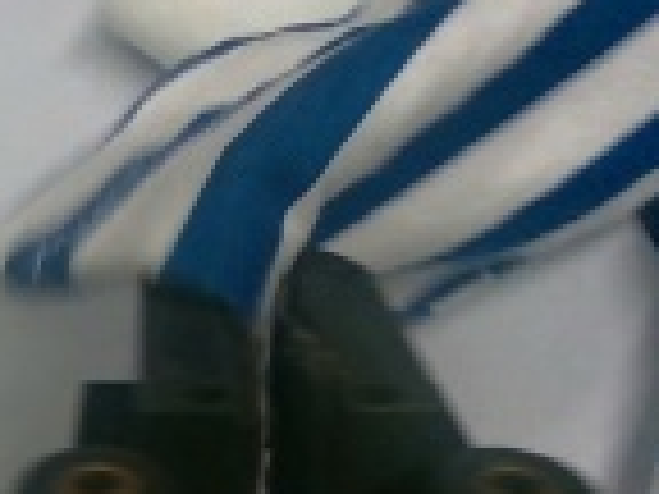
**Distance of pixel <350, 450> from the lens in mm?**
80 mm

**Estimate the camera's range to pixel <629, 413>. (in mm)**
153 mm

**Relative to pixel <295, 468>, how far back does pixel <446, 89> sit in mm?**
29 mm

